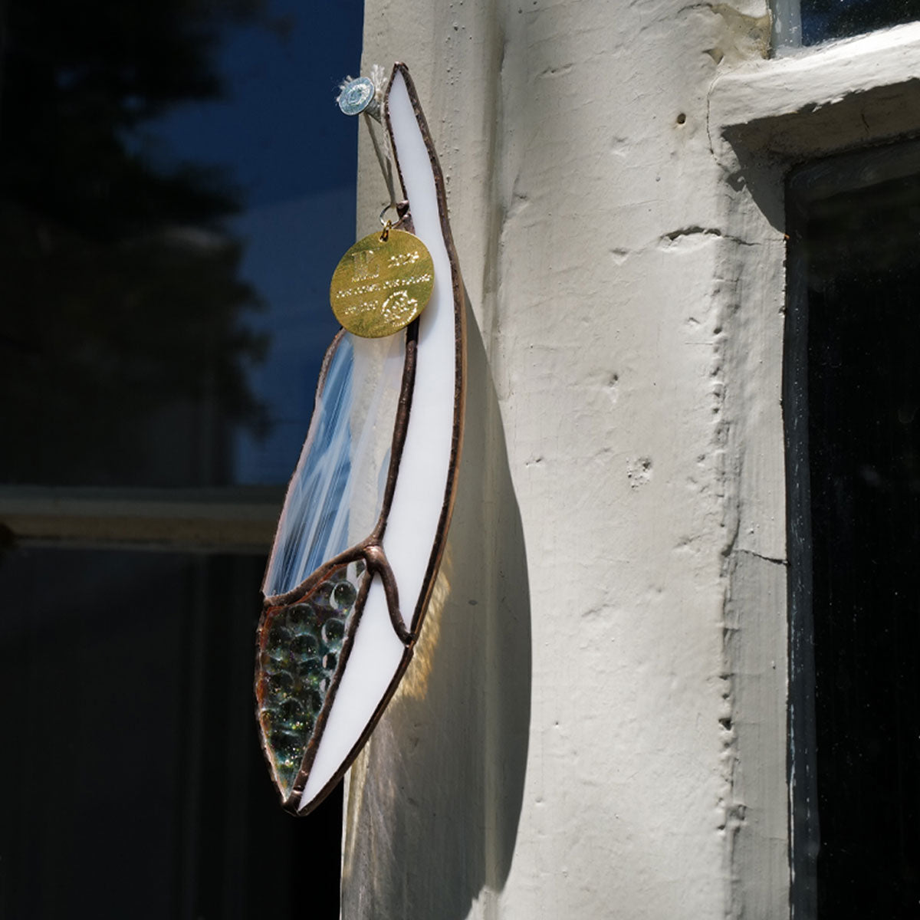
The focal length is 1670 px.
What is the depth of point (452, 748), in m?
0.389
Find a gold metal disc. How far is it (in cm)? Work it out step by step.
Pixel: (382, 284)
Opposite edges: (344, 326), (420, 240)
Apparent size = √((420 − 344)² + (326 − 240)²) = 115 px
True size ≈ 2.7 cm
Depth = focal length × true size ÷ apparent size = 1670 × 2.7 ÷ 115 = 39.2 cm
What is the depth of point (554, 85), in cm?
39.4
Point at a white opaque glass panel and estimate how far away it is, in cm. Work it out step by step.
Pixel: (429, 376)
Opposite edges: (402, 77), (406, 624)
Apparent size = √((406 − 402)² + (624 − 77)²) = 547 px
True size ≈ 12.2 cm
Depth = focal length × true size ÷ apparent size = 1670 × 12.2 ÷ 547 = 37.2 cm
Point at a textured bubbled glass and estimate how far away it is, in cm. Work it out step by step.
Pixel: (302, 665)
Opposite edges: (276, 781), (333, 570)
Apparent size = √((333 − 276)² + (781 − 570)²) = 219 px
True size ≈ 4.9 cm
Depth = focal length × true size ÷ apparent size = 1670 × 4.9 ÷ 219 = 37.4 cm
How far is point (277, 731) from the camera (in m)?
0.377
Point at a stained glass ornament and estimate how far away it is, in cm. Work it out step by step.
Pixel: (366, 506)
Opposite edges: (300, 809), (405, 70)
Apparent size = √((405 − 300)² + (809 − 70)²) = 746 px
True size ≈ 16.8 cm
Depth = focal length × true size ÷ apparent size = 1670 × 16.8 ÷ 746 = 37.6 cm
